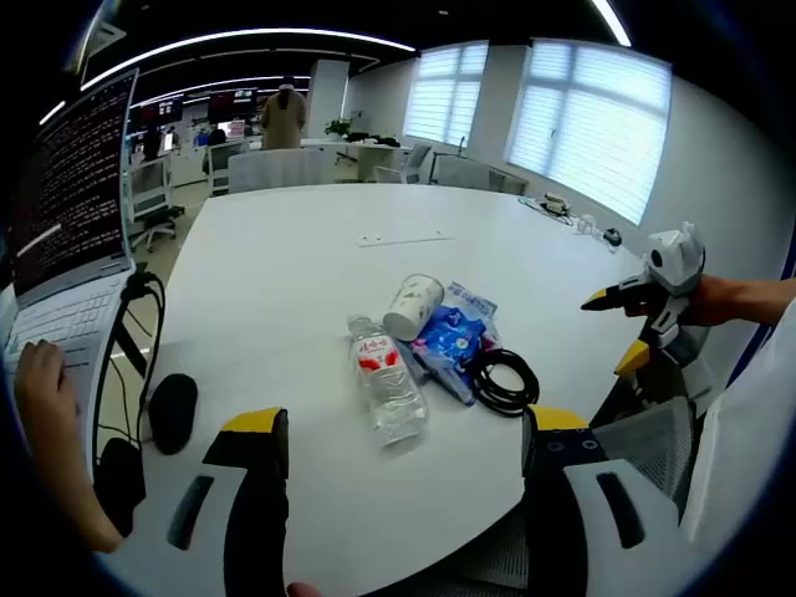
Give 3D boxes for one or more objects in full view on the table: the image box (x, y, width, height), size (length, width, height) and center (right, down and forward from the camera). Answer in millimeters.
- clear plastic bottle: [348, 316, 80, 129], [151, 53, 55], [-24, 86, 290] mm

